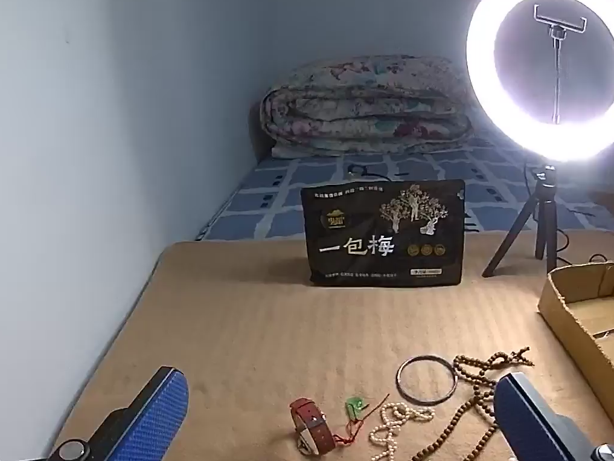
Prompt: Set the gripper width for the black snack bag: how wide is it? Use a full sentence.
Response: The real width of the black snack bag is roughly 15.8 cm.

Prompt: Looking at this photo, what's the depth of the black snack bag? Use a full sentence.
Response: The distance between the lens and the black snack bag is 54.8 cm.

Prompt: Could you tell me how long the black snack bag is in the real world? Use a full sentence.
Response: The length of the black snack bag is about 23.3 cm.

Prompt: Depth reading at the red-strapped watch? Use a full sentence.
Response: The distance between the camera and the red-strapped watch comes out to 31.0 cm.

